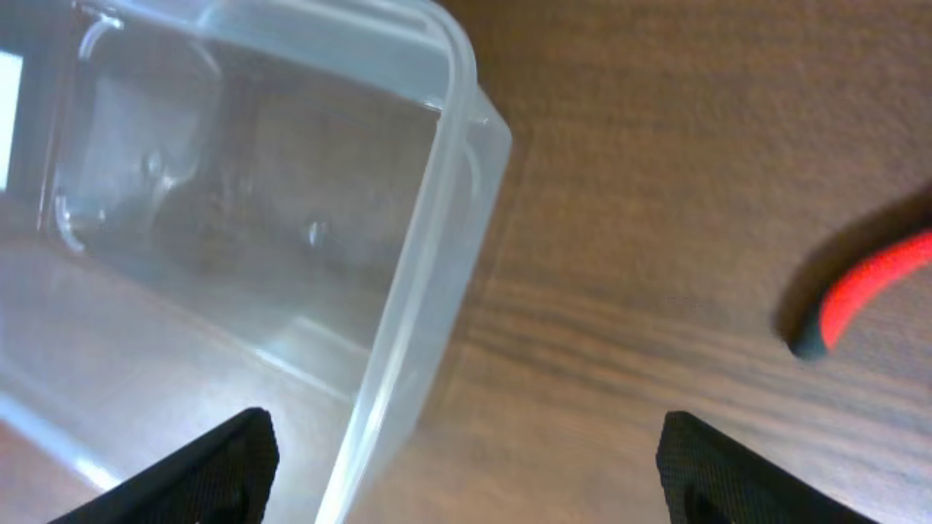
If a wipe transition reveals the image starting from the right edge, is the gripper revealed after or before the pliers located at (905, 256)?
after
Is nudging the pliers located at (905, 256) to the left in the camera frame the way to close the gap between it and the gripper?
yes
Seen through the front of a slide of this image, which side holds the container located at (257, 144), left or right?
left
